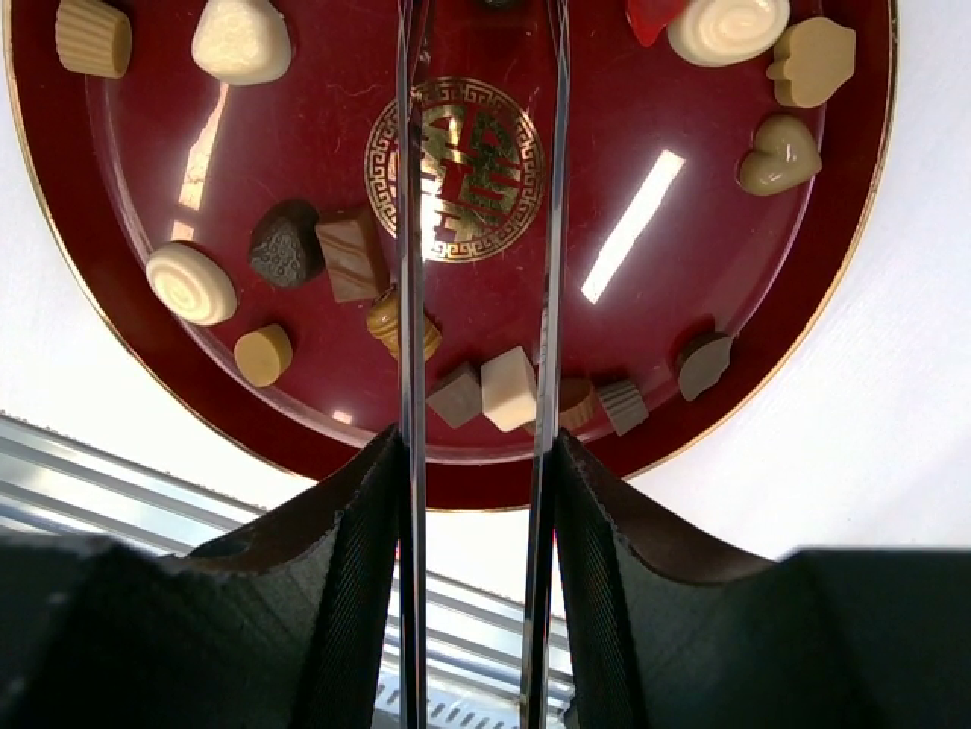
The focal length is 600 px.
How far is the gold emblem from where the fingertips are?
Approx. 12.3 cm

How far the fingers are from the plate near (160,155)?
Approx. 17.7 cm

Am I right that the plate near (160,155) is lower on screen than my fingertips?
No

